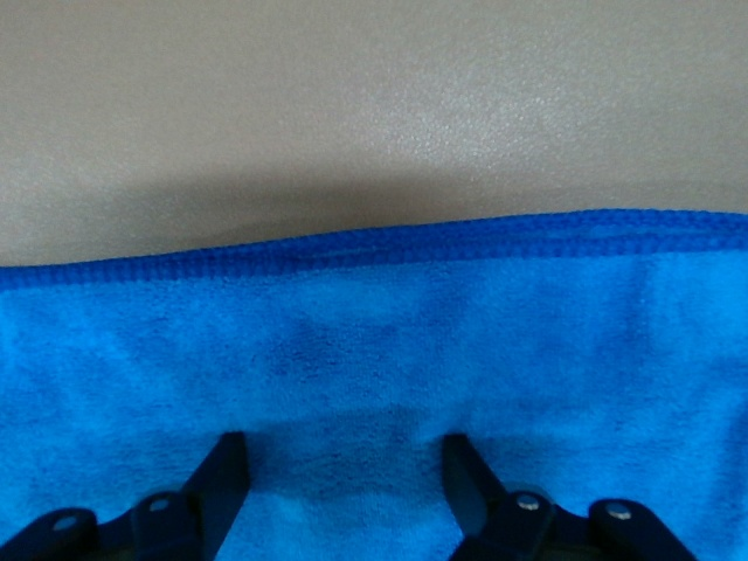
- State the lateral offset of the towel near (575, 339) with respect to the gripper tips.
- Right: 71 millimetres.
